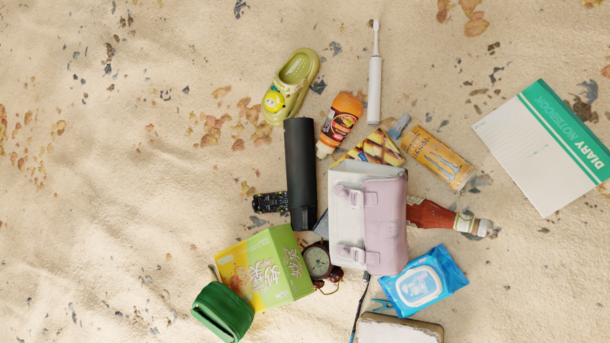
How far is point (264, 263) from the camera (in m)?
0.916
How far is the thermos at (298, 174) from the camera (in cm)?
94.1
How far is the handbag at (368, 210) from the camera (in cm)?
82.2
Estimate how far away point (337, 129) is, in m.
0.897
